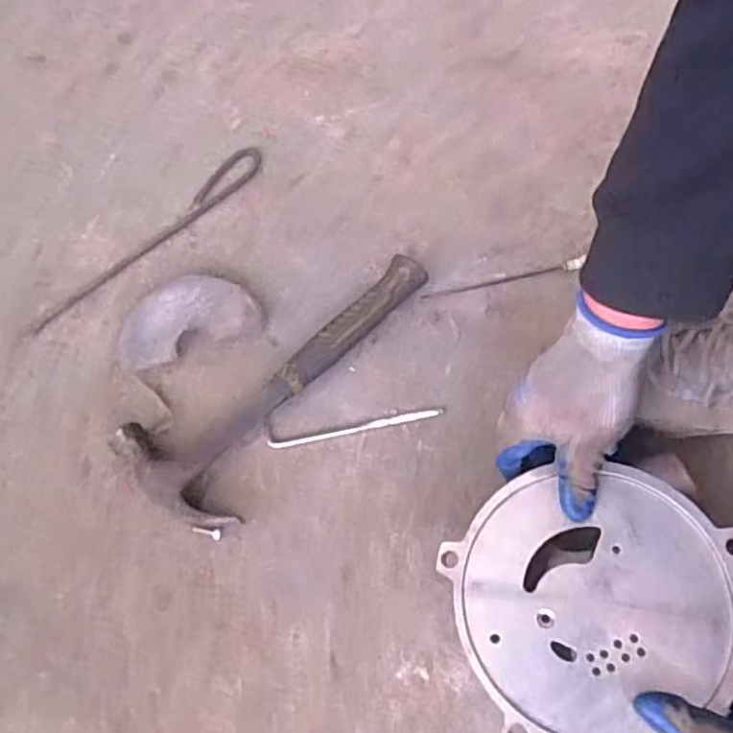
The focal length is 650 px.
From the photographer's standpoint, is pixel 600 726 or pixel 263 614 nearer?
pixel 600 726

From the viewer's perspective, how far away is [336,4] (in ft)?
2.489

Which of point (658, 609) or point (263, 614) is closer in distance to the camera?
point (658, 609)

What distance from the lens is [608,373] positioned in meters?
0.431

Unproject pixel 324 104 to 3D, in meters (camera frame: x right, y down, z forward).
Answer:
(-0.046, -0.288, 0.711)

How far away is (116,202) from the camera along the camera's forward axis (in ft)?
2.242

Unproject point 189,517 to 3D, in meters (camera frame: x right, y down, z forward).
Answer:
(-0.148, 0.126, 0.541)

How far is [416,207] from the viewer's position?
66.7 centimetres

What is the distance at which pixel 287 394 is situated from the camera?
1.948 ft

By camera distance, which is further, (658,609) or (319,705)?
(319,705)

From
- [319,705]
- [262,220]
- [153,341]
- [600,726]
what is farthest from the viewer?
[262,220]

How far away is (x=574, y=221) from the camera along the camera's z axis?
65.5cm

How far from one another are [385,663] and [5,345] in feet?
1.513

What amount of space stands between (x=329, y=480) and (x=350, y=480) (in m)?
0.019

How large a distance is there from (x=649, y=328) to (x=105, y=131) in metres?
0.607

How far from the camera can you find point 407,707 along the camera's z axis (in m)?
0.506

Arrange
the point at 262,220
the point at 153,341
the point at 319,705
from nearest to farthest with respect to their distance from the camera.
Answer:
1. the point at 319,705
2. the point at 153,341
3. the point at 262,220

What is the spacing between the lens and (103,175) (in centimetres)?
69.7

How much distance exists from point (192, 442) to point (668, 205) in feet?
1.401

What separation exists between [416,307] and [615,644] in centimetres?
33.0

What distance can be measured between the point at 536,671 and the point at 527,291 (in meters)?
0.338

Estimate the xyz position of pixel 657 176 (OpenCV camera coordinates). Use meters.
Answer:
(0.155, -0.101, 0.343)

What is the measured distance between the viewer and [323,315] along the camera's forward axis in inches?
24.66
